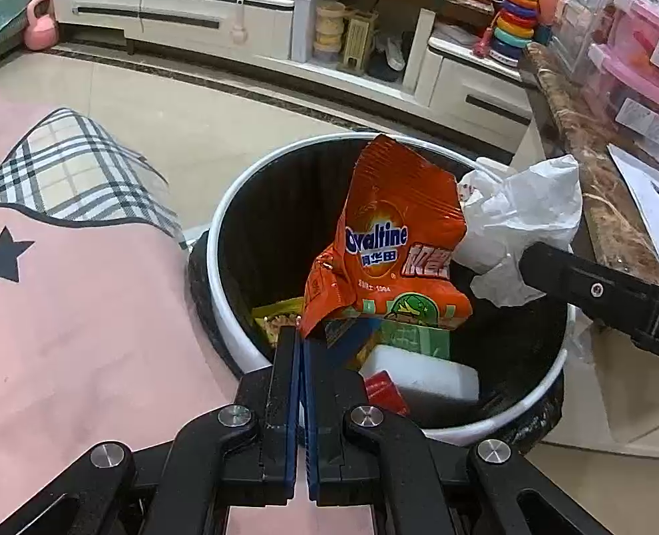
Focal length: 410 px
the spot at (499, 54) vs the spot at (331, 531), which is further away the spot at (499, 54)
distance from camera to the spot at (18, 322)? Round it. 17 centimeters
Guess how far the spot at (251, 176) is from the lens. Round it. 22 centimeters
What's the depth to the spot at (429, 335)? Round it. 29 centimeters
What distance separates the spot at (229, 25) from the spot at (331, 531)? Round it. 133 centimeters
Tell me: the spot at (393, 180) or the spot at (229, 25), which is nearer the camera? the spot at (393, 180)
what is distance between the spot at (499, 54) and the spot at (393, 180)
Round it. 108 centimeters
